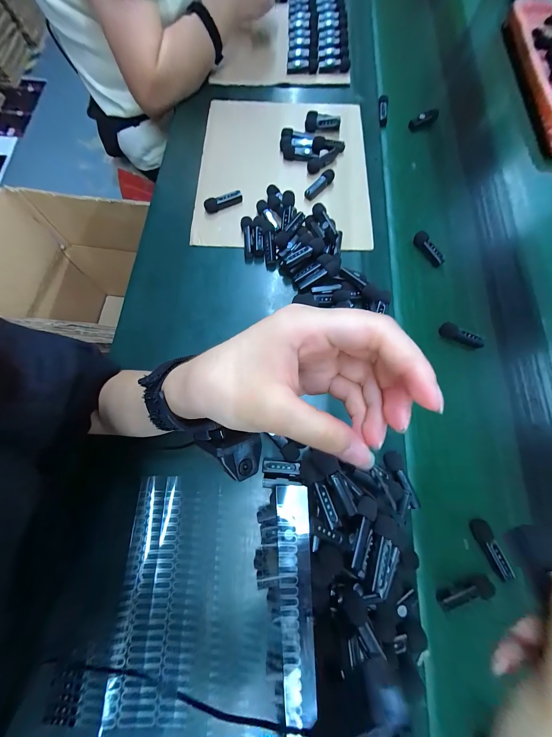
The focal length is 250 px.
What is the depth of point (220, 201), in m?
0.40
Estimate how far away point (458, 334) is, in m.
0.36
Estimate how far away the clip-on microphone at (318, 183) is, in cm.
42.0
